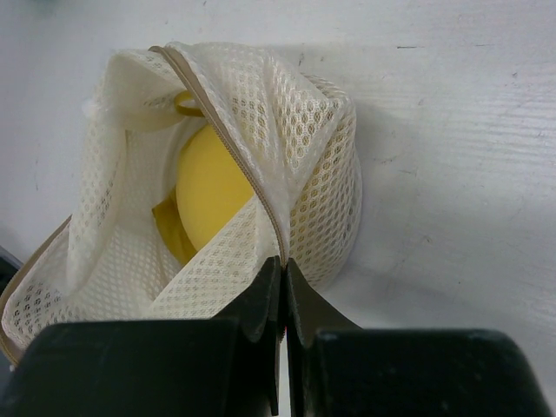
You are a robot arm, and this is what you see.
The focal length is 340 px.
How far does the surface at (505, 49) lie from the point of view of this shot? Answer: 15.0 centimeters
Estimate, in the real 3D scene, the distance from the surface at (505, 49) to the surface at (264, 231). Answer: 13.3 centimeters
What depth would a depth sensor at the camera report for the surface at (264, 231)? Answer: 14.3 centimeters
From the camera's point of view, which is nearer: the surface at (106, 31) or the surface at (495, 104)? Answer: The surface at (495, 104)
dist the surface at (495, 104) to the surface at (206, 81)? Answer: 12.9 centimeters
